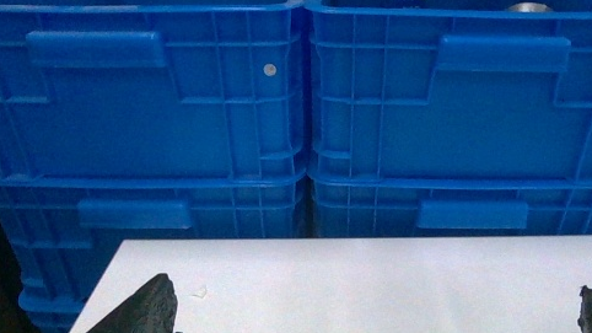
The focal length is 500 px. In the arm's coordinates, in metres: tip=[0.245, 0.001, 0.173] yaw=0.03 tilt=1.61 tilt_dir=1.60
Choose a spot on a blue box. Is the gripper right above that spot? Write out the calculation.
Blue box: at (408, 207)
Spot straight below the gripper: below the picture
Offset right in the picture ≈ 0.059 m
Offset up in the picture ≈ 0.331 m
Picture right, in the arm's axes = (cos(yaw), sin(yaw)) = (cos(0.03), sin(0.03)) = (1.000, 0.030)
Picture up, in the arm's axes = (-sin(yaw), cos(yaw)) = (-0.030, 1.000)
Move = offset right · picture right + offset up · picture up = 0.059 · (1.000, 0.030) + 0.331 · (-0.030, 1.000) = (0.049, 0.333) m
Target = tip + move = (0.245, 0.001) + (0.049, 0.333) = (0.294, 0.334) m
Length of the move = √(0.049² + 0.333²) = 0.337 m
Lined up (within 0.02 m)? 0.337 ≥ 0.02, so no
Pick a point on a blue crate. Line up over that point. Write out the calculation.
Blue crate: at (462, 89)
Spot straight below the gripper: below the picture
Offset right in the picture ≈ 0.097 m
Offset up in the picture ≈ 0.328 m
Picture right, in the arm's axes = (cos(yaw), sin(yaw)) = (cos(0.03), sin(0.03)) = (1.000, 0.030)
Picture up, in the arm's axes = (-sin(yaw), cos(yaw)) = (-0.030, 1.000)
Move = offset right · picture right + offset up · picture up = 0.097 · (1.000, 0.030) + 0.328 · (-0.030, 1.000) = (0.087, 0.331) m
Target = tip + move = (0.245, 0.001) + (0.087, 0.331) = (0.332, 0.332) m
Length of the move = √(0.087² + 0.331²) = 0.342 m
Lined up already (within 0.02 m)? 0.342 ≥ 0.02, so no
